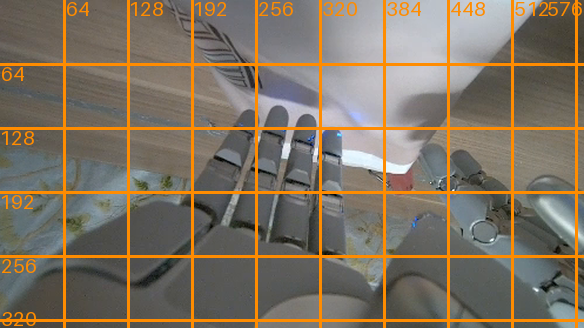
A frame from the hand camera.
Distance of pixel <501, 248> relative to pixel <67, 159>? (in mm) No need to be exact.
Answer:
719 mm
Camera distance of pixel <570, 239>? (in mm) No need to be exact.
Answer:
103 mm
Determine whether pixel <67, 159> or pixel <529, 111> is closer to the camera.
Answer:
pixel <529, 111>
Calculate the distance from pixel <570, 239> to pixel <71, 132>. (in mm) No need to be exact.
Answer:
565 mm
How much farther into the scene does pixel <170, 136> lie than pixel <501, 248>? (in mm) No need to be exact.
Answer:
253 mm
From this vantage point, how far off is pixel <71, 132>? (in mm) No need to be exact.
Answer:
431 mm
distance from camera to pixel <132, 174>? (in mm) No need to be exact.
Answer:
584 mm
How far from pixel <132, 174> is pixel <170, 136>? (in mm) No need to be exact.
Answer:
259 mm
